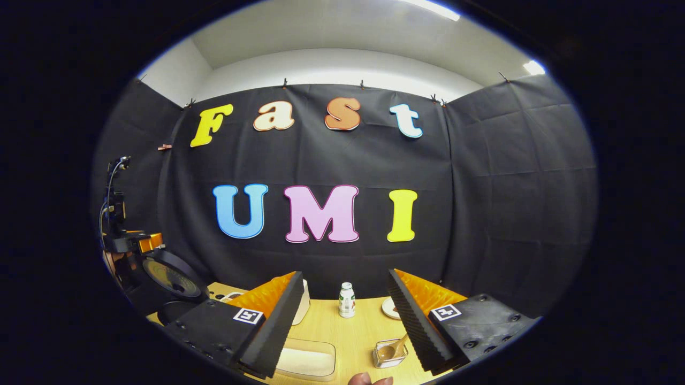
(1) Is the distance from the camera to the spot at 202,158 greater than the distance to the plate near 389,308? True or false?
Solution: True.
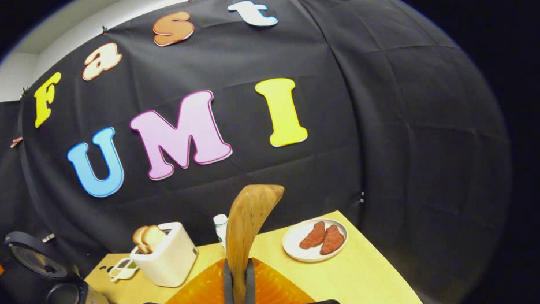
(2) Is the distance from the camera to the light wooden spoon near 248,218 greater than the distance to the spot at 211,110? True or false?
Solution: False.
